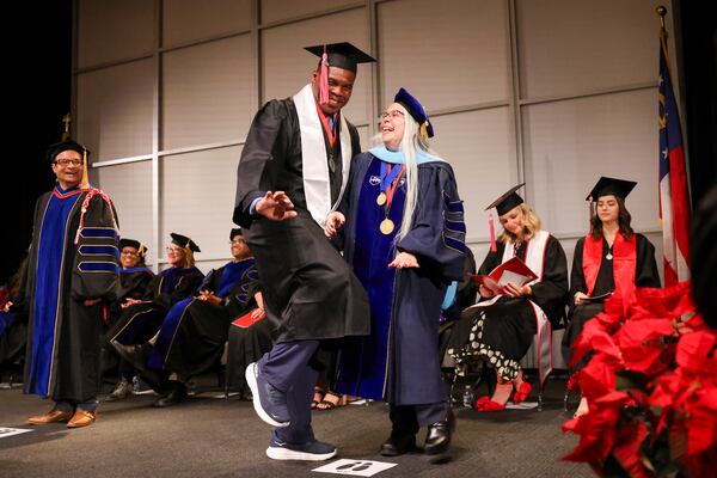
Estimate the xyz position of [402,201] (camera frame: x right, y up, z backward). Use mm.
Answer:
(183, 158, -3051)

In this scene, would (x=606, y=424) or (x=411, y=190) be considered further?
(x=411, y=190)

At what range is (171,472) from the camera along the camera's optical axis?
275cm

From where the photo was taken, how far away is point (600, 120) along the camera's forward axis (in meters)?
6.03

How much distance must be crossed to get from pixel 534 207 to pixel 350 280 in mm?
3739

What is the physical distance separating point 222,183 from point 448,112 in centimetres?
257

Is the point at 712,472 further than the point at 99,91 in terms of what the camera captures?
No

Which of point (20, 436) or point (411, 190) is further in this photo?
point (20, 436)

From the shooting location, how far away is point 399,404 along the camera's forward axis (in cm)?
284

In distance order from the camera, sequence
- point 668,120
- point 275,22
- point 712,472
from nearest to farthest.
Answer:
point 712,472 < point 668,120 < point 275,22

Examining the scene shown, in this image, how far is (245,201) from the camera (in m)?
2.79

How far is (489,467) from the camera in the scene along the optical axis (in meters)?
2.69

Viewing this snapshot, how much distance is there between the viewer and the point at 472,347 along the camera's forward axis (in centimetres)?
437

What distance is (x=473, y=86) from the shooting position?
258 inches

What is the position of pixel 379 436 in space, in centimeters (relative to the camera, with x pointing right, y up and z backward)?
(10, -95, -347)

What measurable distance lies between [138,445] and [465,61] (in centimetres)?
457

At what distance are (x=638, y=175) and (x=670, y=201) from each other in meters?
0.87

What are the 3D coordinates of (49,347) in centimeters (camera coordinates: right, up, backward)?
(-174, -61, -410)

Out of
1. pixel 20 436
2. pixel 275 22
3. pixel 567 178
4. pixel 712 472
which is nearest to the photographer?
pixel 712 472

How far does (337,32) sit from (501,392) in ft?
13.9

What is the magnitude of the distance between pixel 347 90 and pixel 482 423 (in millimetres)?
1865

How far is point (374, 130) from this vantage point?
22.4 feet

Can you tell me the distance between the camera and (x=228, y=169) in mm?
7676
